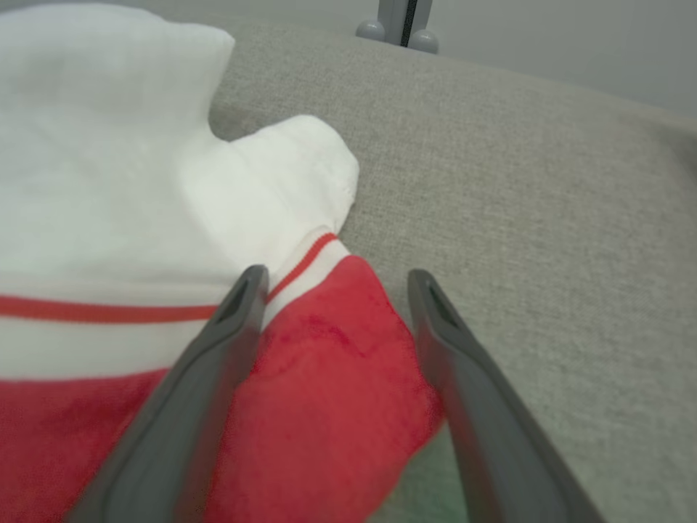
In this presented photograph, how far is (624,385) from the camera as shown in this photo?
100 millimetres

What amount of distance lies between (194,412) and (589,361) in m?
0.105

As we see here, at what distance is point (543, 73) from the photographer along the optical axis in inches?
17.05

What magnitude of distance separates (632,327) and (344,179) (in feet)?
0.344

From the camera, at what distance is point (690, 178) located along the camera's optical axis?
157mm

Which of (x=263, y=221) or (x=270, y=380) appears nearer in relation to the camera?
(x=270, y=380)

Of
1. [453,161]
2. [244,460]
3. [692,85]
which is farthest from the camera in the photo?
[692,85]

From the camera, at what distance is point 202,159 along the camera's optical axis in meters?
0.122

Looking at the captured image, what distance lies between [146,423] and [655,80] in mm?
575

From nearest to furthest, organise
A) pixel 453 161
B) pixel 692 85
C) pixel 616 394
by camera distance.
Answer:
pixel 616 394, pixel 453 161, pixel 692 85

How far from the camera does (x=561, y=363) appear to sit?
101 millimetres

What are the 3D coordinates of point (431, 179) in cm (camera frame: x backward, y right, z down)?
(-13.6, 3.2, -3.1)

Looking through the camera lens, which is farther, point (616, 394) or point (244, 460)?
point (616, 394)

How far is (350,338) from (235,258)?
4.3cm

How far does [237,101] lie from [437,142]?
88 mm

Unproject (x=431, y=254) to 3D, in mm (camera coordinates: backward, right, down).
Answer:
(-116, 27, -2)

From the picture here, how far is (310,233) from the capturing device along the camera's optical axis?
114mm

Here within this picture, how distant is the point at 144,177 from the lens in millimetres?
113

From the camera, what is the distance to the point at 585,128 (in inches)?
6.73

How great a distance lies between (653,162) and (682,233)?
1.75 inches

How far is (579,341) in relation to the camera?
0.346 feet

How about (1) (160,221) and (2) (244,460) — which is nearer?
(2) (244,460)

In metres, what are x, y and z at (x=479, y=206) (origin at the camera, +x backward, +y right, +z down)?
(-0.131, 0.048, -0.020)
